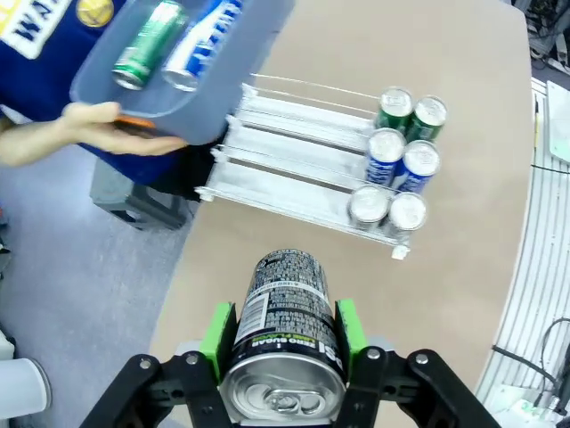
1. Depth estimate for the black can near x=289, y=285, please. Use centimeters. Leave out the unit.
14.7
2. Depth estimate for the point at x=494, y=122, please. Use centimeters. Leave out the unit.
53.0
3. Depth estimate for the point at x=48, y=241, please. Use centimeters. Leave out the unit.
172.3
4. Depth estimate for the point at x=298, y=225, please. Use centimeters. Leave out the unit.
55.8
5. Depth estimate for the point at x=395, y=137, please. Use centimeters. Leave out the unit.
41.5
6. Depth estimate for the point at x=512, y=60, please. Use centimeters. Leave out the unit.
54.8
